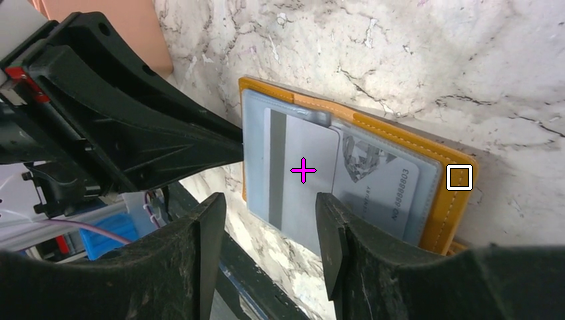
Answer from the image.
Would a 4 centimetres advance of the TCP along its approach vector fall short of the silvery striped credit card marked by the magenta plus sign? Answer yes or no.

no

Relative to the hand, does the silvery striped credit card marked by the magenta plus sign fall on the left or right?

right

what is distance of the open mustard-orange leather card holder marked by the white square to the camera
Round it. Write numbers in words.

eleven centimetres

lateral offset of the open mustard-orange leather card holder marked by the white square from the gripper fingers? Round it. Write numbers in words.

right: seven centimetres

